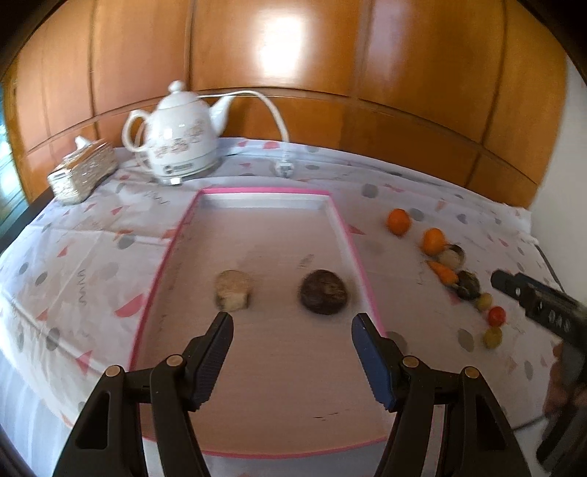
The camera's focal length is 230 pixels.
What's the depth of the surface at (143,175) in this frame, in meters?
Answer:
Approx. 0.388m
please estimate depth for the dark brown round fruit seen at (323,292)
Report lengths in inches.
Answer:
Approx. 7.3in
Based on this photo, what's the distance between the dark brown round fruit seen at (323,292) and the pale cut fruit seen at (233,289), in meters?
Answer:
Approx. 0.074m
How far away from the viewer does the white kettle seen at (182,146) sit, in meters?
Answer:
Approx. 0.321m
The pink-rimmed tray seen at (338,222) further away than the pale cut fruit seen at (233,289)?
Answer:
Yes
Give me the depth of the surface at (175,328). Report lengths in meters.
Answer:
Approx. 0.170m
